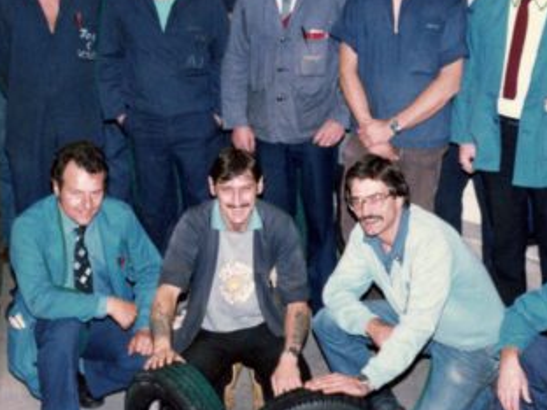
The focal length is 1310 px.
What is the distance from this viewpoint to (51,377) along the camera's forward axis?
15.0ft

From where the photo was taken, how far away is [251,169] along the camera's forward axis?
4677 millimetres

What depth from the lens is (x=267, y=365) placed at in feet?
15.5

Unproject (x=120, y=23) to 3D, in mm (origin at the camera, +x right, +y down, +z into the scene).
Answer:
(-658, -780, 5584)

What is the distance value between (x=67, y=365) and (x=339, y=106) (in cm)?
169

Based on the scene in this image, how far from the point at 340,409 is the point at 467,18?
173 cm

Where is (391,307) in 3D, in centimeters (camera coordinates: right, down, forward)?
(43, 37, 480)

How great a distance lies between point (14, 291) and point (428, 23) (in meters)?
2.01

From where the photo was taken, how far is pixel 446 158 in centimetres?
551

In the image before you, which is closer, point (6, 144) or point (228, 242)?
point (228, 242)

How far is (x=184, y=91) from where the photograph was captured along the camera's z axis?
220 inches

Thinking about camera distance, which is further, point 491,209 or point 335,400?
point 491,209

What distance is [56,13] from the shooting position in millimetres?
5579

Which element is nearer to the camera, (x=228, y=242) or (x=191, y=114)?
(x=228, y=242)

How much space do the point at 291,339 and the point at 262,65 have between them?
133 centimetres

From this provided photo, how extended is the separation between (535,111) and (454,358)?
100 cm

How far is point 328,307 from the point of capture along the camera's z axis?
4.79 metres

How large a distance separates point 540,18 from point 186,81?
1.53 metres

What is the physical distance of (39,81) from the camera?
5.57m

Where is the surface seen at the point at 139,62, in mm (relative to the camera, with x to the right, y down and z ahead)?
(-575, -613, 5586)

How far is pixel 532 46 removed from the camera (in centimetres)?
495
